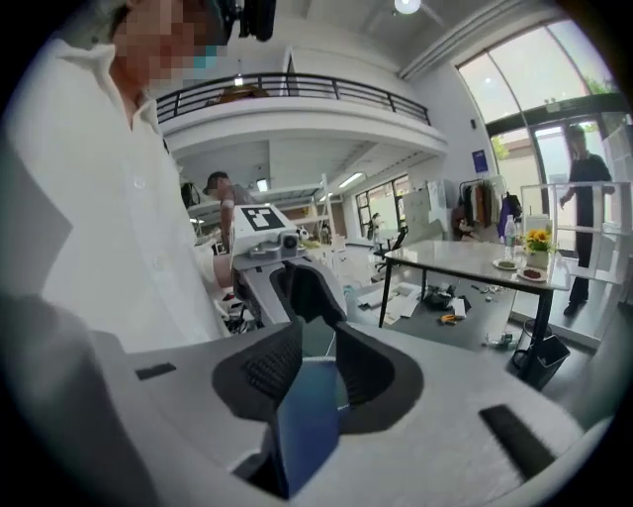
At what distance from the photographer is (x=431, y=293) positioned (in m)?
1.423

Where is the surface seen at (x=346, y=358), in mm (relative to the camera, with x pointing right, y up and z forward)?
(18, -69, 79)

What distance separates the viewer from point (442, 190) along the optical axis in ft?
8.906

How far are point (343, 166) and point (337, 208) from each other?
8.217ft

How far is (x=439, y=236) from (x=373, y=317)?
9.305 feet

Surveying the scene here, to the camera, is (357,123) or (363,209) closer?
(357,123)

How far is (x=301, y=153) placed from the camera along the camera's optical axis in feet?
9.196

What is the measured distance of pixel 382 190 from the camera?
504.0 cm

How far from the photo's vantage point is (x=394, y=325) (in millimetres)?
1279

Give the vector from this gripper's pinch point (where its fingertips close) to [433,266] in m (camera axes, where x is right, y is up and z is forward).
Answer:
(0.659, -0.051, 0.610)

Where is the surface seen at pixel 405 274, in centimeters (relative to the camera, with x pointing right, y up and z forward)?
(163.6, -49.6, 256.0)

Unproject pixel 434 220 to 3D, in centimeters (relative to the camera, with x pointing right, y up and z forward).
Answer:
(282.5, 68.4, 305.2)

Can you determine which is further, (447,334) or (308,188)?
(308,188)

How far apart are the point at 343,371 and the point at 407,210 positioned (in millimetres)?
4748

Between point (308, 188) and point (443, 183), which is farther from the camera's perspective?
point (443, 183)

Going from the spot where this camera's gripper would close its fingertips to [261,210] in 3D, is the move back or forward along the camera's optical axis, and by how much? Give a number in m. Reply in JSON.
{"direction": "forward", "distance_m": 0.106}

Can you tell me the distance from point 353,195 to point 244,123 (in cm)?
505.6

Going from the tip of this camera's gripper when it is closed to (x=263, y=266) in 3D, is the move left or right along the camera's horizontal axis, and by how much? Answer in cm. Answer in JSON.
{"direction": "left", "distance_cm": 5.8}

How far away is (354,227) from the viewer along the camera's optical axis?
20.003ft

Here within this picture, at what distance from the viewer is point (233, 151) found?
215.1cm

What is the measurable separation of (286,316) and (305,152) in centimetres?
337.6

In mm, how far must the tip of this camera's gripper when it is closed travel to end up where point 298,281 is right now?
96

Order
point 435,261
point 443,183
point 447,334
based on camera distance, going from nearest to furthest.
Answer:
point 435,261 → point 447,334 → point 443,183

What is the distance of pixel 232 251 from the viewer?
17.0 cm

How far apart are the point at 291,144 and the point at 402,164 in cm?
344.0

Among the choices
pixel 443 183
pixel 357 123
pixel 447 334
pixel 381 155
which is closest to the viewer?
pixel 447 334

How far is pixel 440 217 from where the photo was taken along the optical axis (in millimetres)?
2889
